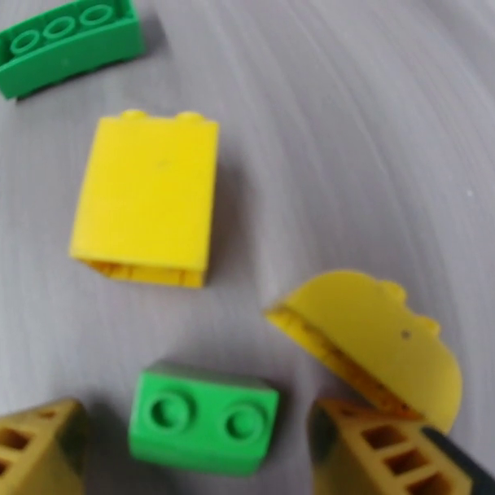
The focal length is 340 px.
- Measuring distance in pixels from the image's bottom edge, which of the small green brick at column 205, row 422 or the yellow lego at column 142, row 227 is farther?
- the yellow lego
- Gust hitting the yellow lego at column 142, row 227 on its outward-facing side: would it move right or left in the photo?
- right
